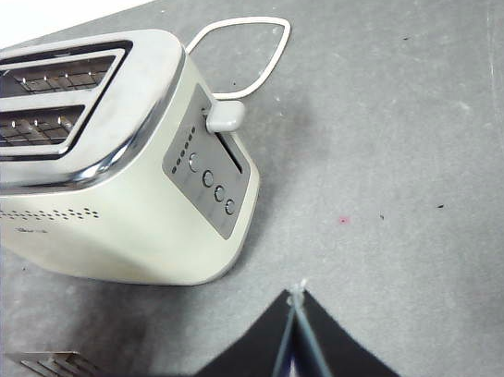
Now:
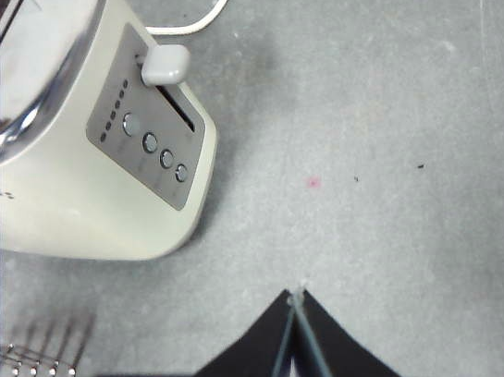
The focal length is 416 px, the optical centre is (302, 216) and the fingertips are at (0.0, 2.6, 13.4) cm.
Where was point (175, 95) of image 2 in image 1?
[229, 142]
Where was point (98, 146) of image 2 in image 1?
[170, 177]
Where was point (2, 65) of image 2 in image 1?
[104, 110]
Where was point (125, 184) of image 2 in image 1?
[186, 211]
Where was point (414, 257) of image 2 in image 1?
[436, 286]
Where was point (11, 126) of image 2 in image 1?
[105, 158]
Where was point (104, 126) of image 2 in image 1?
[175, 161]
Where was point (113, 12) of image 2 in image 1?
[187, 75]
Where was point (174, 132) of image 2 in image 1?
[226, 172]
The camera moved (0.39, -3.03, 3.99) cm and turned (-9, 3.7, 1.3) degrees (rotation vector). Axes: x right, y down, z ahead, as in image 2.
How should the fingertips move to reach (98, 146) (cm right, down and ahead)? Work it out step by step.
Same point in image 1: (170, 177)
Lens distortion: small
With the camera's turn undone = (170, 177) rotated by (9, -3.7, -1.3) degrees = (134, 111)
Parallax in x = 134 - 98 = 36 px
Pixels from centre = 134 - 302 = -168 px
Depth = (focal length * move right - pixels from centre * move ahead) / parallax = (416 * 0.39 - (-168) * 3.99) / 36 = (162.24 - (-670.32)) / 36 = 832.56 / 36 = 23.1 cm
Right of the camera = (x - centre x) * depth / focal length = (98 - 302) * 23.1 / 416 = -11.3 cm
Down from the camera = (y - centre y) * depth / focal length = (146 - 216) * 23.1 / 416 = -3.9 cm
Offset = (right, down, depth) - fingertips = (-11.3, -3.9, 23.1) - (0.0, 2.6, 13.4) = (-11.3, -6.5, 9.7) cm
Between the fingers? no
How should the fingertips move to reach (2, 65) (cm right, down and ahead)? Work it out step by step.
Same point in image 1: (104, 110)
Lens distortion: small
With the camera's turn undone = (104, 110) rotated by (9, -3.7, -1.3) degrees = (54, 37)
Parallax in x = 54 - 2 = 52 px
Pixels from centre = 54 - 302 = -248 px
Depth = (focal length * move right - pixels from centre * move ahead) / parallax = (416 * 0.39 - (-248) * 3.99) / 52 = (162.24 - (-989.52)) / 52 = 1151.76 / 52 = 22.1 cm
Right of the camera = (x - centre x) * depth / focal length = (2 - 302) * 22.1 / 416 = -15.9 cm
Down from the camera = (y - centre y) * depth / focal length = (65 - 216) * 22.1 / 416 = -8.0 cm
Offset = (right, down, depth) - fingertips = (-15.9, -8.0, 22.1) - (0.0, 2.6, 13.4) = (-15.9, -10.6, 8.7) cm
Between the fingers? no
